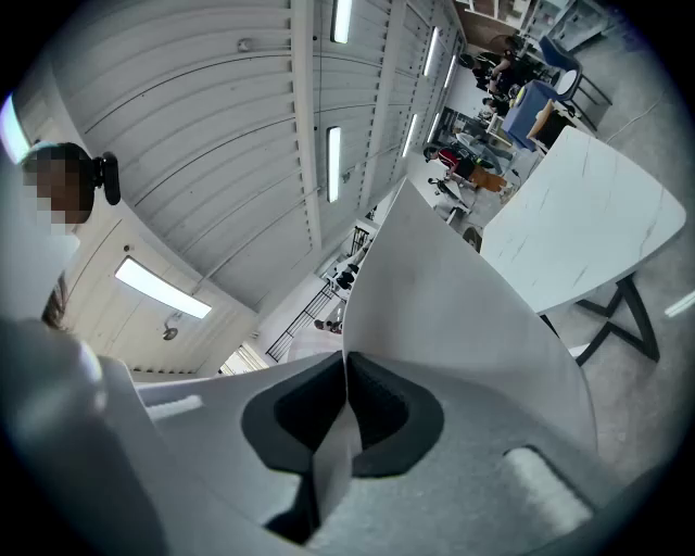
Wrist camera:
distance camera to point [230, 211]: 1.59 m
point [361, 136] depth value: 2.60 m
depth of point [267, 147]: 1.47 m
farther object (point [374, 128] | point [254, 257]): Point [374, 128]
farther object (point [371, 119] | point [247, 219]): Point [371, 119]
